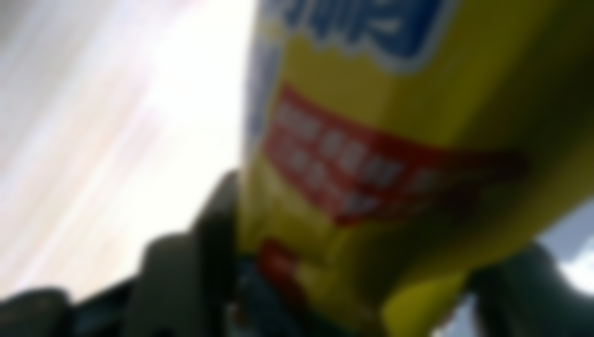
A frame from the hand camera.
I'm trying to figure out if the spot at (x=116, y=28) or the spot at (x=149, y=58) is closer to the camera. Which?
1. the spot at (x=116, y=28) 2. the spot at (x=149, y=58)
1. the spot at (x=116, y=28)
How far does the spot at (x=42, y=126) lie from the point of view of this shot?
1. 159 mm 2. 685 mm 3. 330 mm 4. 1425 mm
1. 159 mm
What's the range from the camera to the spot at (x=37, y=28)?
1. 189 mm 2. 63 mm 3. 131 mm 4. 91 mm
3. 131 mm
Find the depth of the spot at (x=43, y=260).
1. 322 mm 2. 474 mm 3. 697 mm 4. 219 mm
4. 219 mm
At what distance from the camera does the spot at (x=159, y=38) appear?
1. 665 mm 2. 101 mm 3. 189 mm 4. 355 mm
3. 189 mm
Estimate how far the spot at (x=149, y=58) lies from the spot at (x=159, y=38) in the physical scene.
14 mm
